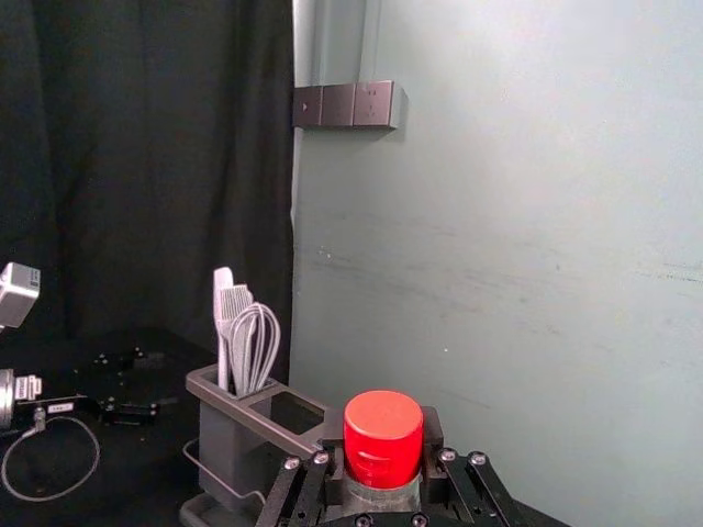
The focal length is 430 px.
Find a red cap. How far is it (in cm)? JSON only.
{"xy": [381, 417], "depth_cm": 13.5}
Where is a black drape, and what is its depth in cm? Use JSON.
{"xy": [147, 147], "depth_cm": 85.9}
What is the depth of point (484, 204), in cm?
79.2
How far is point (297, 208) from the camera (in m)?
1.06
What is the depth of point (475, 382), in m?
0.84
